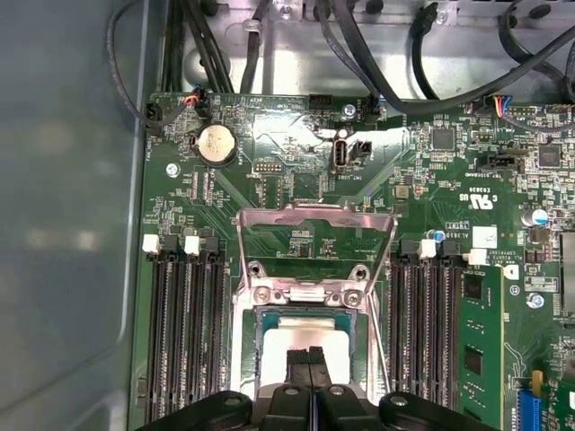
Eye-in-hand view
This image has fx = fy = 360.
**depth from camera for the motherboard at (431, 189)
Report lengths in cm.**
19.1

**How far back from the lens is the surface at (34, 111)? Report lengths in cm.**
11.4

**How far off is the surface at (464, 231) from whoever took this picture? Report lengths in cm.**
18.9

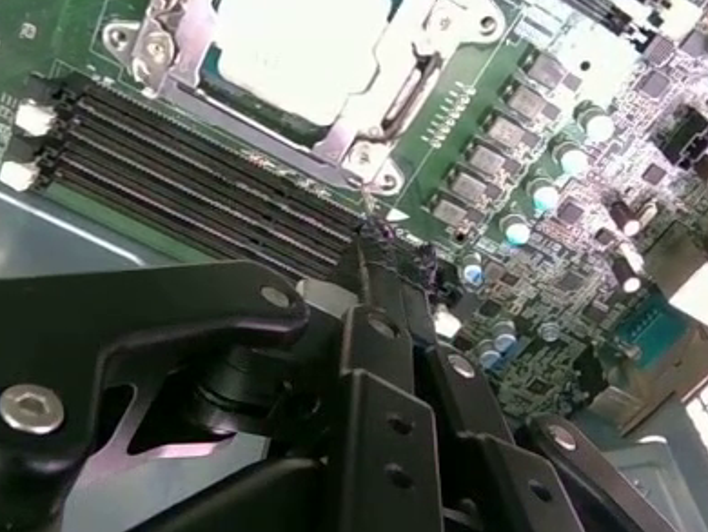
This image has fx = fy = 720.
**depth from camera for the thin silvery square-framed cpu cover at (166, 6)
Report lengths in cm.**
20.9

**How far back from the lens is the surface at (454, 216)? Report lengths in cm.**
23.9

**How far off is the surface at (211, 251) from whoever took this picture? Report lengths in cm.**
25.3

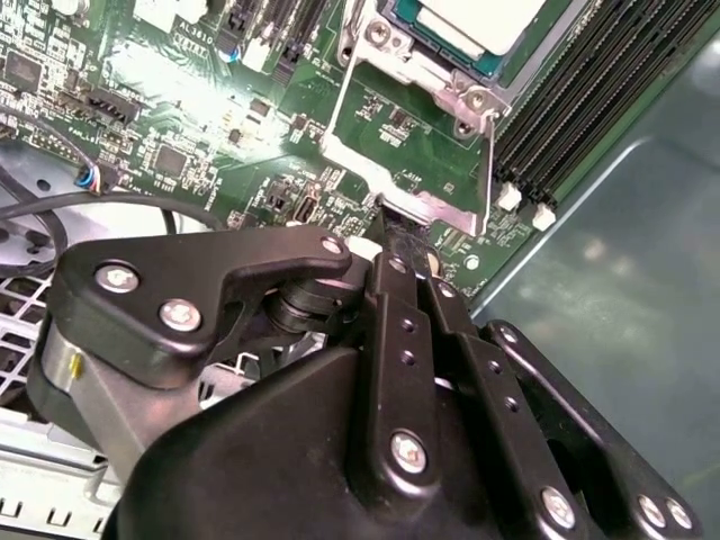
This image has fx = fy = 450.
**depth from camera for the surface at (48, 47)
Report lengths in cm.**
16.1

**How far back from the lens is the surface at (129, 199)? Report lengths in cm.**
18.7

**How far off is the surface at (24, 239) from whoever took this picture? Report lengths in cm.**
22.2

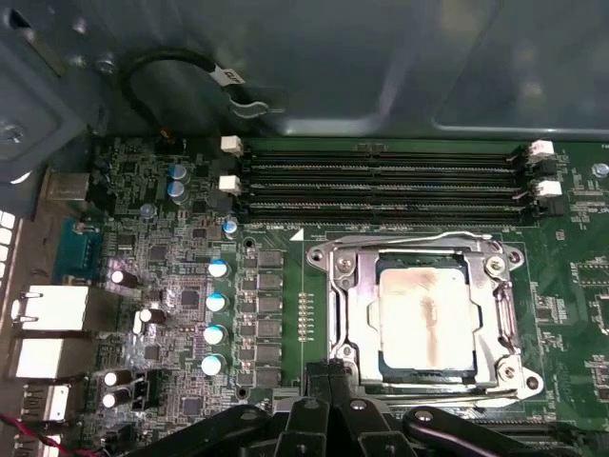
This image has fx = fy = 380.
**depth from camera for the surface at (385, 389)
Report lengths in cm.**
16.0

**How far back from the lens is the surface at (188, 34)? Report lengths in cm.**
13.5

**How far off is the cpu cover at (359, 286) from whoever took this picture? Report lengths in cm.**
16.8

